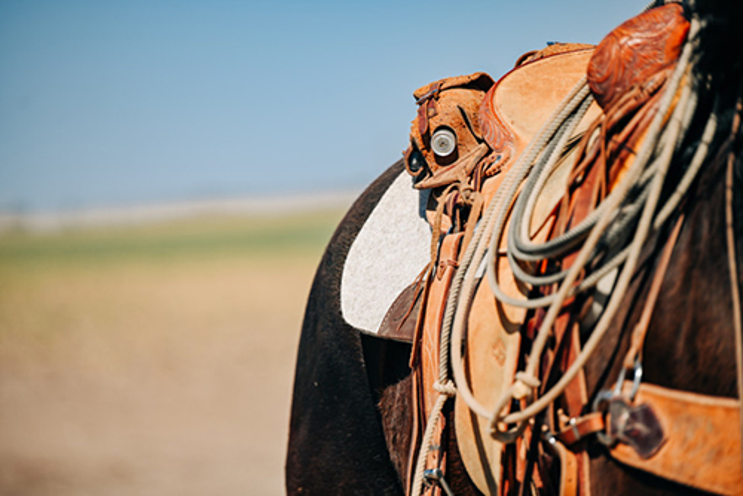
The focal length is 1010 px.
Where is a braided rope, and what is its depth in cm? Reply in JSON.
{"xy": [629, 256], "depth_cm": 98.0}
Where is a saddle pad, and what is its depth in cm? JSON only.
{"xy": [385, 256], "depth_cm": 152.6}
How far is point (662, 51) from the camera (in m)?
1.026
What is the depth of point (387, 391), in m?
1.503
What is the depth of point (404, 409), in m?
1.445
